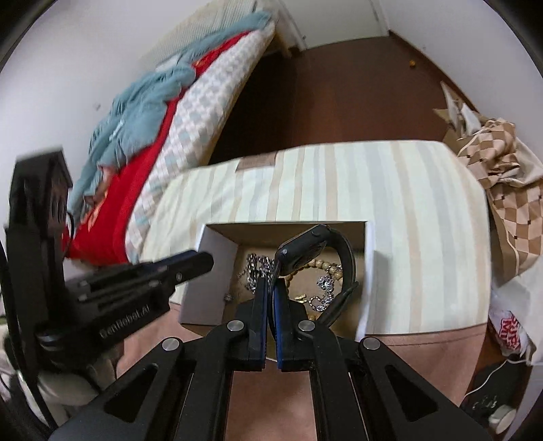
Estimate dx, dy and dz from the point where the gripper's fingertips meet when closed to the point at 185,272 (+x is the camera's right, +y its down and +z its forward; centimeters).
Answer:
(-6.6, -0.4, 1.9)

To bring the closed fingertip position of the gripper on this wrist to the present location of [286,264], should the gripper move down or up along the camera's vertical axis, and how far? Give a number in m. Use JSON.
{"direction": "up", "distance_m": 0.019}

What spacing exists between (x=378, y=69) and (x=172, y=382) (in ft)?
5.327

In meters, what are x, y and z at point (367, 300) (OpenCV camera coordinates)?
(0.068, 0.049, 0.130)

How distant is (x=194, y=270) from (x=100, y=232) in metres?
0.563

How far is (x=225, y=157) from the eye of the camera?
1.163m

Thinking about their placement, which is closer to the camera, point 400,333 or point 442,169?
point 400,333

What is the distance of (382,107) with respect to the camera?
818mm

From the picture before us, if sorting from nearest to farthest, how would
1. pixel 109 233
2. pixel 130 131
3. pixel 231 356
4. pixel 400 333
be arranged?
pixel 231 356 < pixel 400 333 < pixel 109 233 < pixel 130 131

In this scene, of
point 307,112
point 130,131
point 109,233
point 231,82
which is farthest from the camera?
point 307,112

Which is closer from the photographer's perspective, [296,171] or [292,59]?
[296,171]

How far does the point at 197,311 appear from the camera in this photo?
21.8cm

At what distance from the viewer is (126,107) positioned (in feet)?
2.407

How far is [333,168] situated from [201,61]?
55.56 inches

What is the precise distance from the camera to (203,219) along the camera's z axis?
34.3cm

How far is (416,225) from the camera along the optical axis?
19.1 centimetres

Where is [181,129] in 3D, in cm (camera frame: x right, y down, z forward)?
(-26.9, -30.7, 54.1)

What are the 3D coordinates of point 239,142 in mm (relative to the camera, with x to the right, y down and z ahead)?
(-181, -524, 1165)

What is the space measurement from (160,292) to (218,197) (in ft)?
0.854

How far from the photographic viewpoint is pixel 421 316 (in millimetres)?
155

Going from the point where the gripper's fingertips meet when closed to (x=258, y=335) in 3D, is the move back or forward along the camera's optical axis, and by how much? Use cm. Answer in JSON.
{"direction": "back", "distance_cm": 5.6}

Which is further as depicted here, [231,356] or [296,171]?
[296,171]

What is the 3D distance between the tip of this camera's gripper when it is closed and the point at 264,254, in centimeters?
13.4

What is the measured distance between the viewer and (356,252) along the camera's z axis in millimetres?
214

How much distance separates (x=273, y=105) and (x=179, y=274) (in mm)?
1363

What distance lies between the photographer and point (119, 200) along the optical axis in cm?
46.8

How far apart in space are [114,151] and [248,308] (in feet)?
2.831
